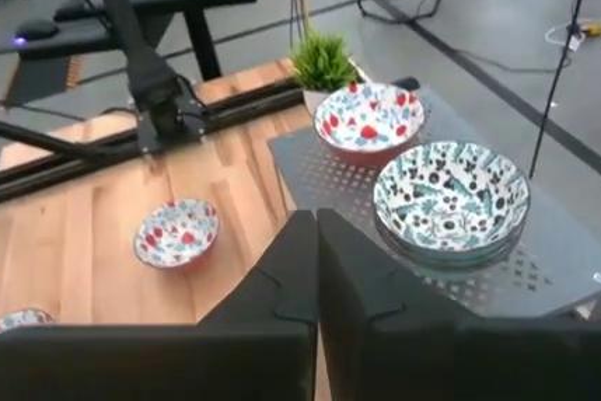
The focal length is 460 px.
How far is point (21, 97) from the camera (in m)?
2.864
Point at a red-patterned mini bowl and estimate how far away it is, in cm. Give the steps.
Pixel: (369, 115)
Endpoints: (331, 148), (409, 93)
Span in pixels = sqrt((409 - 331)^2 + (148 - 93)^2) = 95 px
Physical span ≈ 10.9 cm
Distance from the camera = focal length * physical span / span in pixels = 460 * 10.9 / 95 = 52.8 cm
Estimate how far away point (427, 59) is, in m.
2.435
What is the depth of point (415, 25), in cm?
271.7
